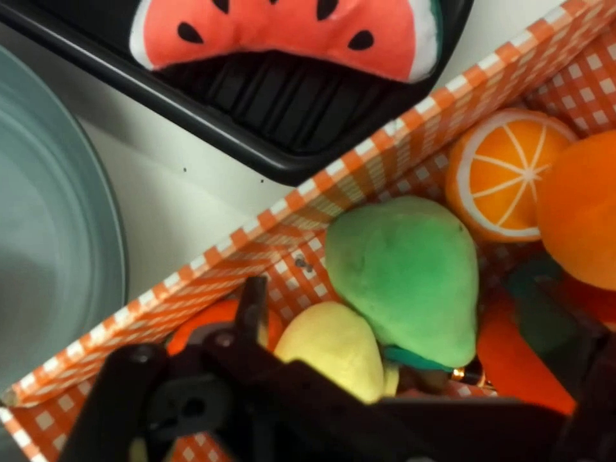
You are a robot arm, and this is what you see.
In the real scene, the pale yellow toy near (332, 347) and the surface at (490, 31) are separated by 17 cm, point to point.
In the real scene, the checked basket near (364, 154) and the pear plush toy near (405, 276) are separated by 6 cm, point to point.
In the real scene, the surface at (514, 393) and the surface at (228, 187) are separated by 16 cm, point to point.
In the real scene, the surface at (436, 321) and the surface at (530, 312) are separated by 4 cm, point to point.
In the real scene, the surface at (380, 313) and the surface at (211, 140) are separated by 11 cm, point to point.
In camera coordinates, the checked basket near (364, 154) has a depth of 14 cm.
